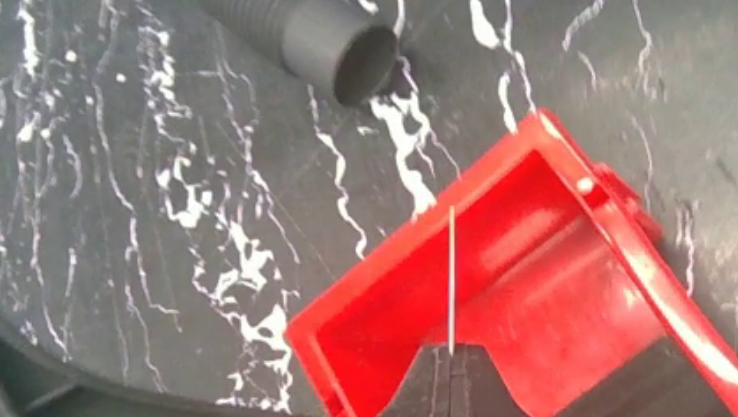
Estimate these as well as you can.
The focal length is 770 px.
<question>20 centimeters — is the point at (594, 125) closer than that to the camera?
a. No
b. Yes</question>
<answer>a. No</answer>
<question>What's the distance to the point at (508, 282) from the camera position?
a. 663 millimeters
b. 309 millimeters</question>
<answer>b. 309 millimeters</answer>
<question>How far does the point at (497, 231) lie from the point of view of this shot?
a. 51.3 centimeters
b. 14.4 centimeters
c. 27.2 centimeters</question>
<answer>c. 27.2 centimeters</answer>
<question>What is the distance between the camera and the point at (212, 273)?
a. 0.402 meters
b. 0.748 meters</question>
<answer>a. 0.402 meters</answer>
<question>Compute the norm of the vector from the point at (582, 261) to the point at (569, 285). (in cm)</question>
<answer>1.1 centimeters</answer>
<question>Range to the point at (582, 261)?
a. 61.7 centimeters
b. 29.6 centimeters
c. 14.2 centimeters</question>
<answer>b. 29.6 centimeters</answer>
